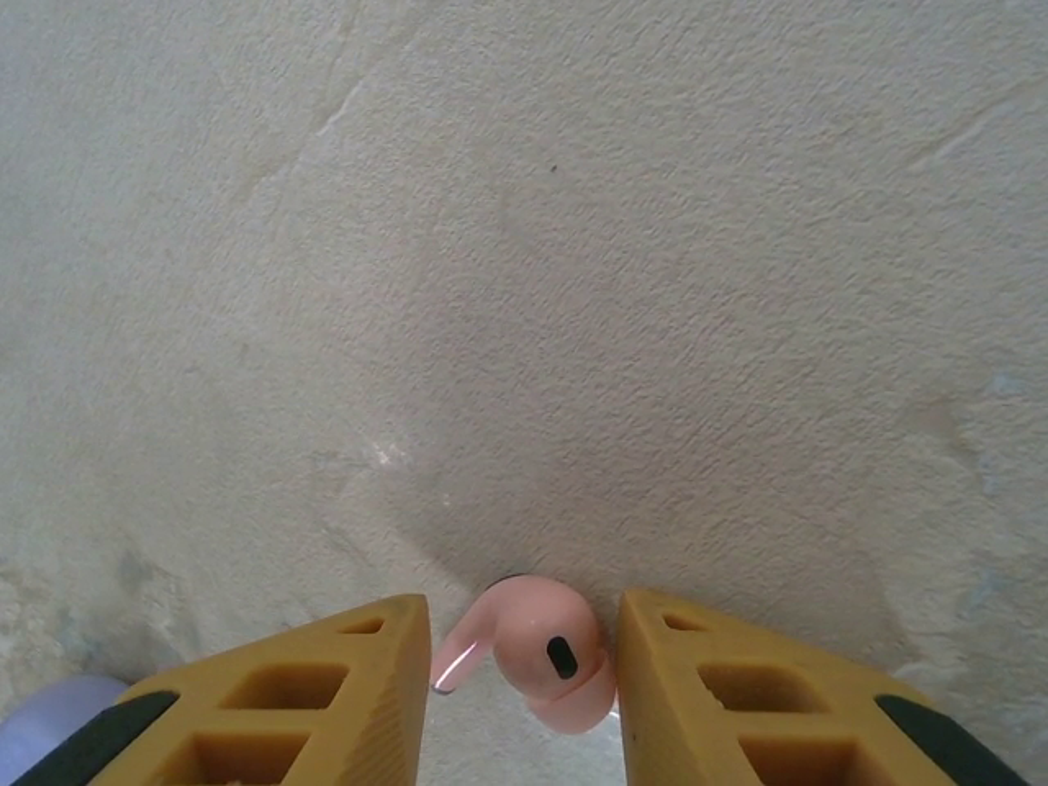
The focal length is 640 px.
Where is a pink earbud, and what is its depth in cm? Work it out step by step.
Location: (536, 659)
Edge pixels: (519, 692), (556, 580)
Size in the image = √((556 - 519)² + (692 - 580)²) = 118 px
Actual size ≈ 1.6 cm
Depth = focal length · actual size / size in the image = 640 · 1.6 / 118 = 8.7 cm
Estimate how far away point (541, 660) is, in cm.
8.7
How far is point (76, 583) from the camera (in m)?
0.143
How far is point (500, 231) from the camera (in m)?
0.092
